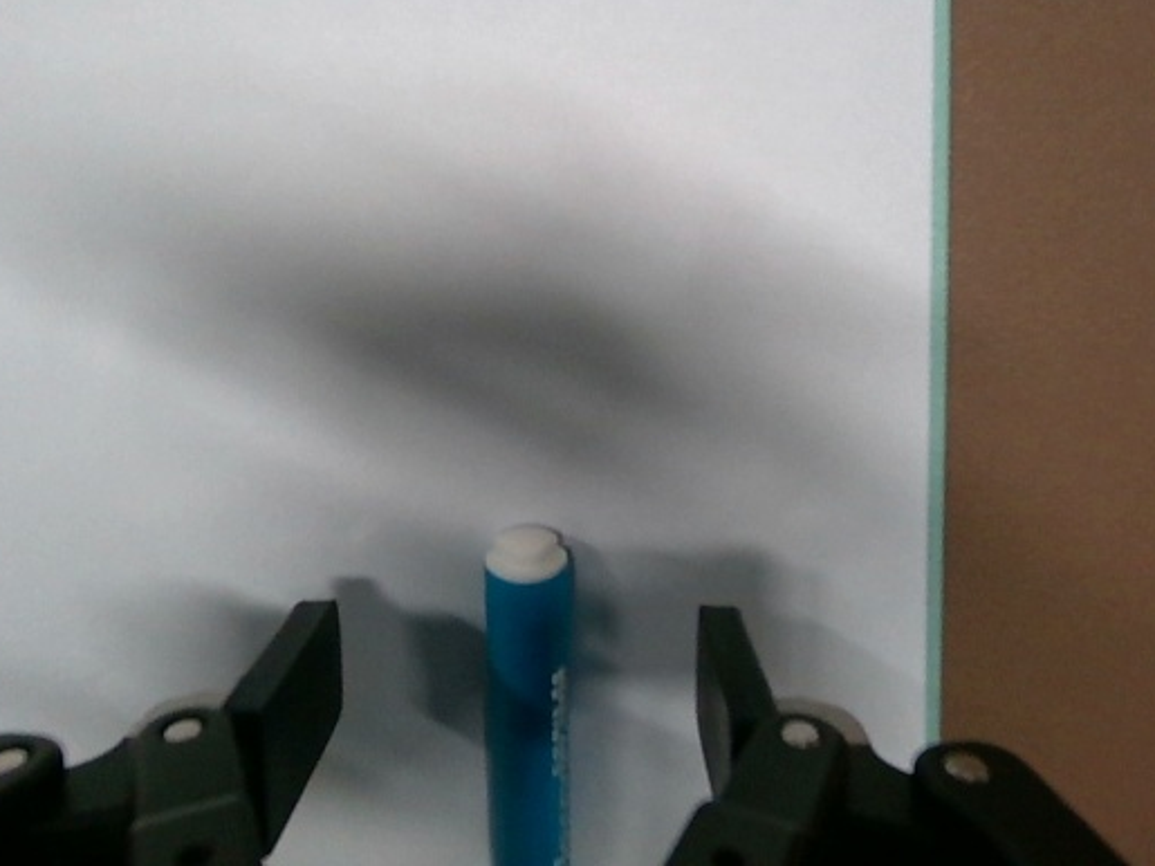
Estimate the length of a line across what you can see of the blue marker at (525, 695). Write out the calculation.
True span ≈ 1.5 cm
Opposite edges: (485, 695), (566, 695)
Span in pixels = 566 - 485 = 81 px
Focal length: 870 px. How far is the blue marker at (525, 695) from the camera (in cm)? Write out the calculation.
Distance = focal length · true span / span in pixels = 870 · 1.5 / 81 = 16.1 cm
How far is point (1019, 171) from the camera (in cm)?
16.1
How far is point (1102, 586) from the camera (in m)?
0.17
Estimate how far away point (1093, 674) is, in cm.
17.7
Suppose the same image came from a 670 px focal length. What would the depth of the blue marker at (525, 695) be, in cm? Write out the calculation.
Distance = focal length · true span / span in pixels = 670 · 1.5 / 81 = 12.4 cm
